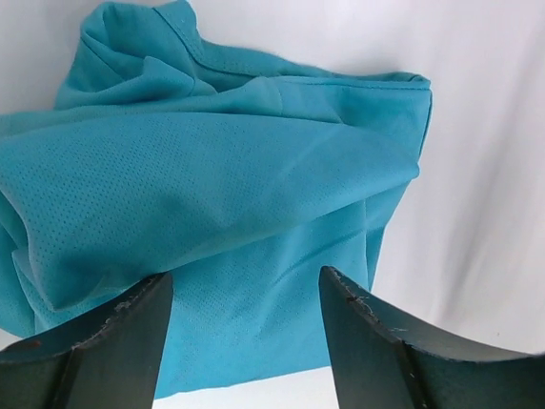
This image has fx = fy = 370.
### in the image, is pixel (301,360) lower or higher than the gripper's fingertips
lower

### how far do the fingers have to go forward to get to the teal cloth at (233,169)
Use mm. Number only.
34

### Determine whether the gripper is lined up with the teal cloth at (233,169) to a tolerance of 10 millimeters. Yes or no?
no

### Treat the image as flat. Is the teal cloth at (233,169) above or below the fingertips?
above

